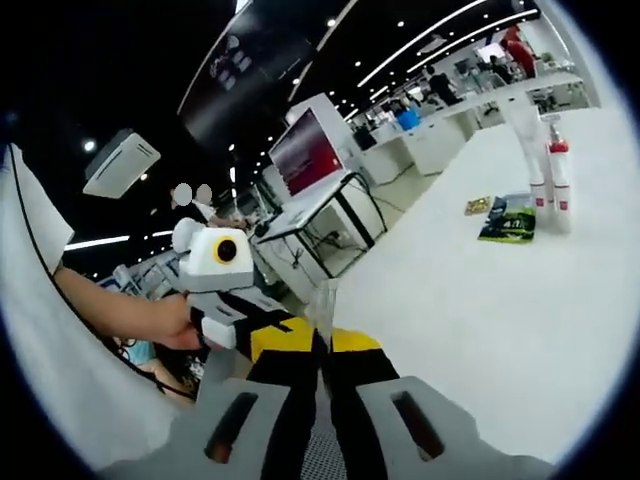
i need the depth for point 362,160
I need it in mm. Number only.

3690

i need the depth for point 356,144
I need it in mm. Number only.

3695

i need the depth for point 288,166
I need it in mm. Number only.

779

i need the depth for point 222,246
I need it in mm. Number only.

195

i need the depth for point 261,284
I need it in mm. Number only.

2254

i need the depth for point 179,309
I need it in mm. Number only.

184

